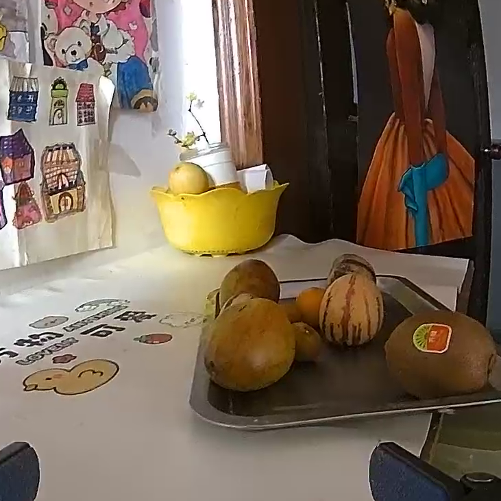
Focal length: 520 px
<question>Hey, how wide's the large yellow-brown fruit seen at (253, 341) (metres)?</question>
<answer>about 0.054 metres</answer>
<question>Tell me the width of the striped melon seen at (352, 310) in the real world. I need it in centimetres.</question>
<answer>about 4.8 centimetres</answer>
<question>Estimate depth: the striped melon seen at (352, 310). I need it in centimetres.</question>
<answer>about 36.0 centimetres</answer>
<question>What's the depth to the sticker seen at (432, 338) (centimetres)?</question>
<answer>about 25.8 centimetres</answer>
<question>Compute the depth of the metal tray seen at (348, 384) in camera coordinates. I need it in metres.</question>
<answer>about 0.311 metres</answer>
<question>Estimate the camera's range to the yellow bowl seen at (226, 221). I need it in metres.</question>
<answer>about 0.708 metres</answer>
